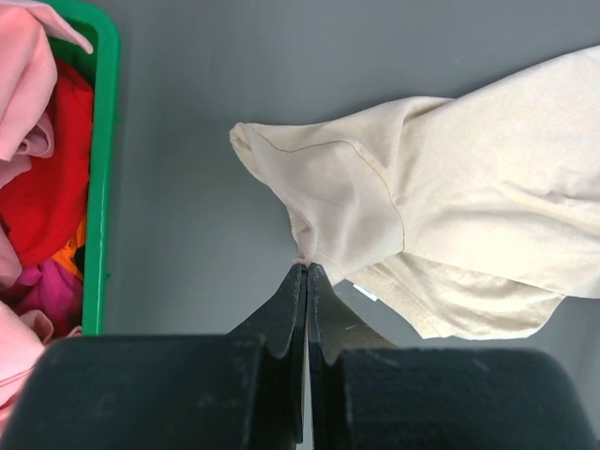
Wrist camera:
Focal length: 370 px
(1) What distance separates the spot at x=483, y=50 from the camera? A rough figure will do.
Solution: 37 cm.
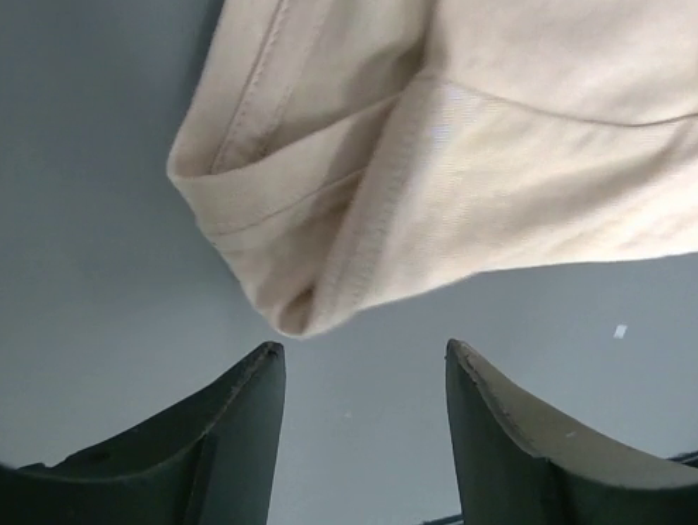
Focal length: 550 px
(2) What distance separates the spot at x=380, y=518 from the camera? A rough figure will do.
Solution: 27 cm.
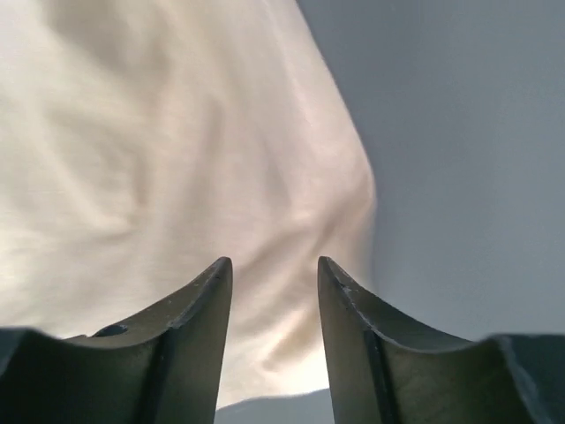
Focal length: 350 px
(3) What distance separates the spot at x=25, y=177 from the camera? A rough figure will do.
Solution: 19 cm.
